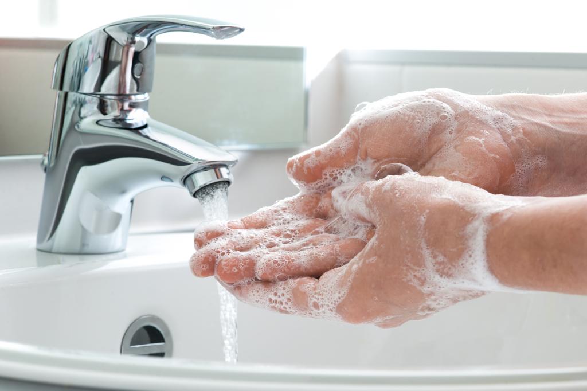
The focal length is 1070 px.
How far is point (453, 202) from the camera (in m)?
0.491
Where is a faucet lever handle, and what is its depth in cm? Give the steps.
Location: (124, 54)
Edge pixels: (54, 78), (242, 27)
Span in pixels = √((242 - 54)² + (78 - 27)²) = 195 px
True span ≈ 11.3 cm
Depth = focal length · true span / span in pixels = 1070 · 11.3 / 195 = 62.0 cm
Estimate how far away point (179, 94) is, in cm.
78.3
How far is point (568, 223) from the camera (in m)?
0.454
